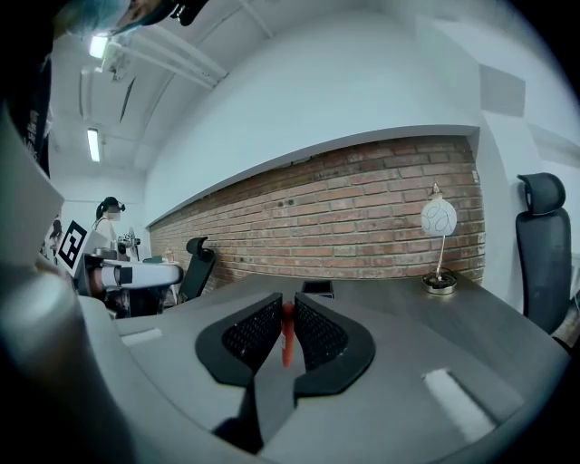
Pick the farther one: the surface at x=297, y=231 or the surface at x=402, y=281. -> surface at x=297, y=231
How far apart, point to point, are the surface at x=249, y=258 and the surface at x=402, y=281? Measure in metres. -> 0.927
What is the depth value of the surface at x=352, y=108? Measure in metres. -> 0.486
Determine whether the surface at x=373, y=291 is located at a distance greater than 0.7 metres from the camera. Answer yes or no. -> No.
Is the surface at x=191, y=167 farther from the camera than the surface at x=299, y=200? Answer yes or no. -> Yes.
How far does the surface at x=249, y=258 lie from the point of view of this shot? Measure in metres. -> 0.950
